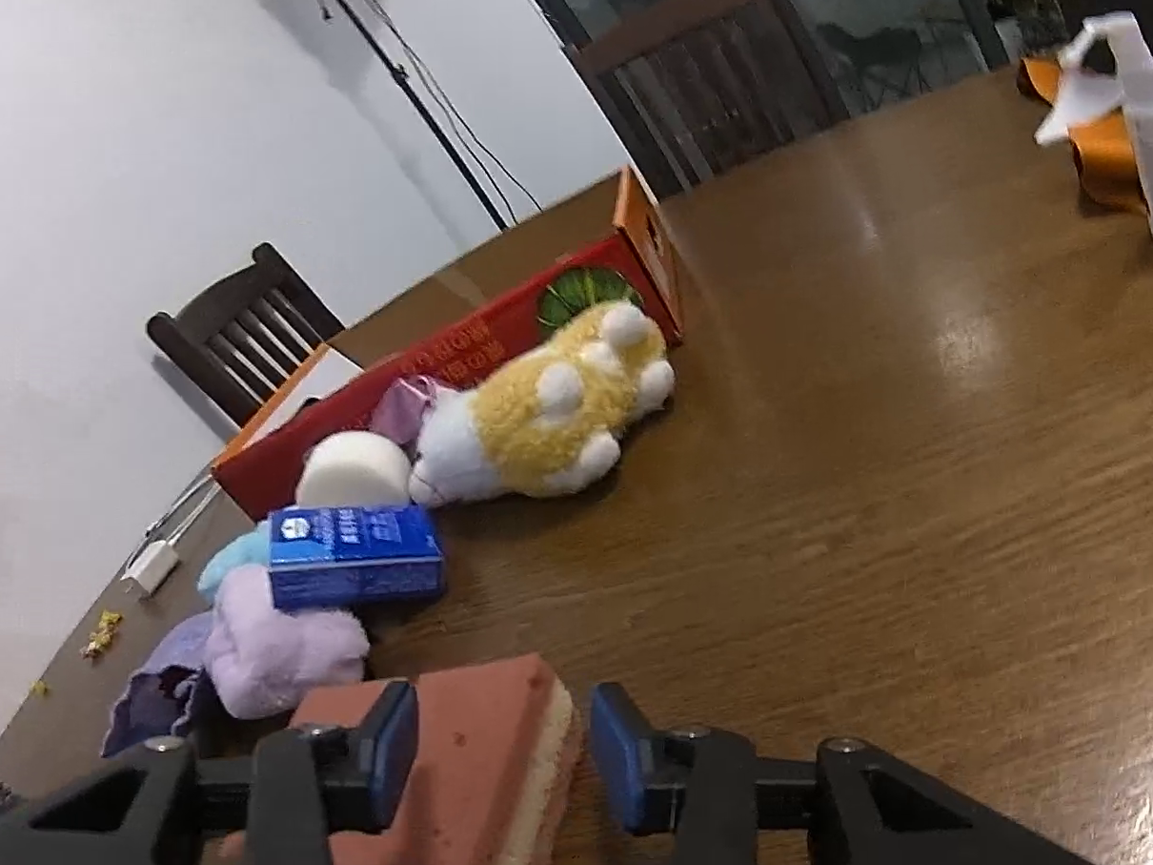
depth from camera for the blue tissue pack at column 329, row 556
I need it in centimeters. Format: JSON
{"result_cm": 28.1}

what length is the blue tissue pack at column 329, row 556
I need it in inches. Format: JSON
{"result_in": 2.8}

